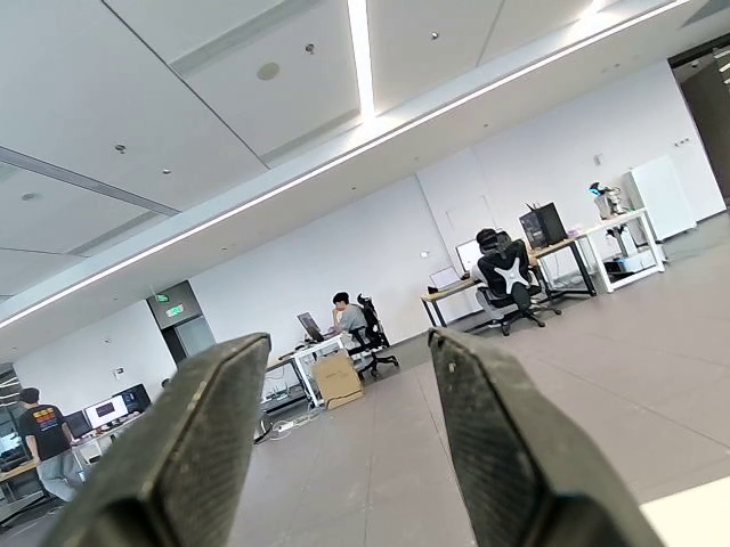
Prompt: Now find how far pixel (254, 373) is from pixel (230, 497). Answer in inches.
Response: Approximately 1.1 in.

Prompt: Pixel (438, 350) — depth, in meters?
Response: That's 0.091 m.

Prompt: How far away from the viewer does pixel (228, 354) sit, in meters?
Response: Pixel (228, 354) sits about 0.077 m away.

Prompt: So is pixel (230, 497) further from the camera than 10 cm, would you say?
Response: no

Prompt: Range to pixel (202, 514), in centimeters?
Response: It's 6.1 cm away.

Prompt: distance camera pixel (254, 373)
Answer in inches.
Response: Close to 3.5 in.

